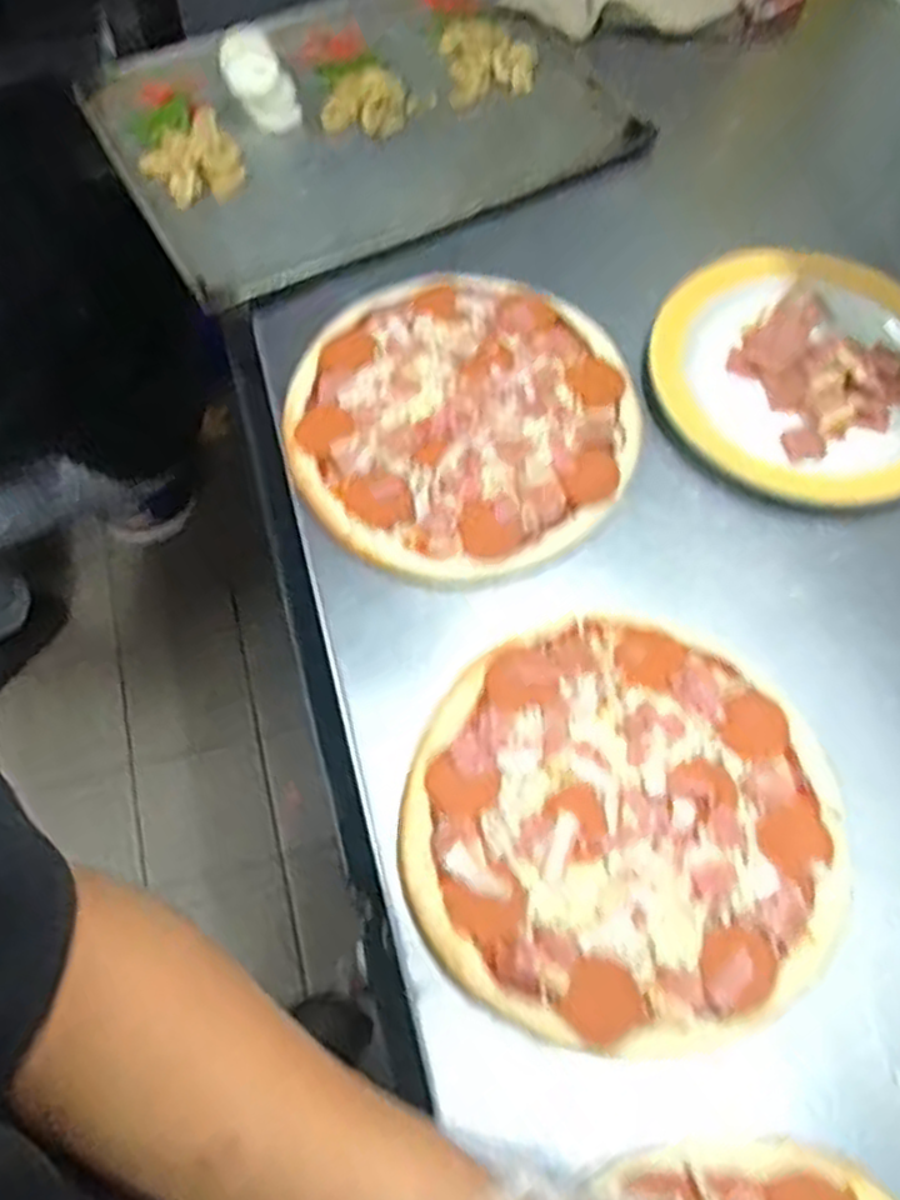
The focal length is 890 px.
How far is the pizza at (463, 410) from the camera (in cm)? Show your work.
Edges: (282, 429), (642, 429)
Real size ≈ 26.8 cm
Apparent size = 642 - 282 = 360 px
Distance = focal length × real size / apparent size = 890 × 26.8 / 360 = 66.3 cm
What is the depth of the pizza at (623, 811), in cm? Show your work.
Edges: (396, 842), (847, 842)
Real size ≈ 26.8 cm
Apparent size = 847 - 396 = 451 px
Distance = focal length × real size / apparent size = 890 × 26.8 / 451 = 52.9 cm
